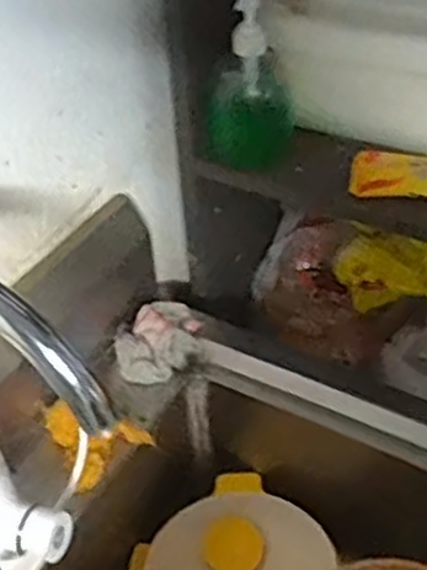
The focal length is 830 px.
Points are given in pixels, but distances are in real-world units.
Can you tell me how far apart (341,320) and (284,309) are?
0.077m

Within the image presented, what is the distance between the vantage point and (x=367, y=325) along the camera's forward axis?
42.73 inches

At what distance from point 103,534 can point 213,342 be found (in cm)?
22.9

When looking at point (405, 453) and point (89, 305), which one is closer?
point (405, 453)

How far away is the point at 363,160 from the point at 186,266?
271mm

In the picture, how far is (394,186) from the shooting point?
81.1 centimetres

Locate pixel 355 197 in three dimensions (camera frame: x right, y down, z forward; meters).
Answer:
(0.140, -0.086, 0.820)

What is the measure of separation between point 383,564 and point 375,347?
1.257 feet

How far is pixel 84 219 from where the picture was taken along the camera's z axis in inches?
32.62

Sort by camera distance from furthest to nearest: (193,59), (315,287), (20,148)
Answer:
1. (315,287)
2. (193,59)
3. (20,148)

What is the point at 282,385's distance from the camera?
2.744ft

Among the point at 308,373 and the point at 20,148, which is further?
the point at 308,373

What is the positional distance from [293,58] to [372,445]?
40.0 centimetres

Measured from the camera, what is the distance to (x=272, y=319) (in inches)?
43.70

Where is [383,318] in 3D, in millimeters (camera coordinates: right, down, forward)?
(224, 44, 1086)

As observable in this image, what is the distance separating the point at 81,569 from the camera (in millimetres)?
837

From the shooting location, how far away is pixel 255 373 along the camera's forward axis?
850mm

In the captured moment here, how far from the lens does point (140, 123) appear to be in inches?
34.15

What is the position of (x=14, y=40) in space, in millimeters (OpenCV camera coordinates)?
(-159, -196, 678)

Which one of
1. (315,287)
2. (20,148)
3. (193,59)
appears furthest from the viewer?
(315,287)

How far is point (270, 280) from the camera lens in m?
1.099

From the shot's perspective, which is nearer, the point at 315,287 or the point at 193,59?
the point at 193,59

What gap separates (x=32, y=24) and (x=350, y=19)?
12.10 inches
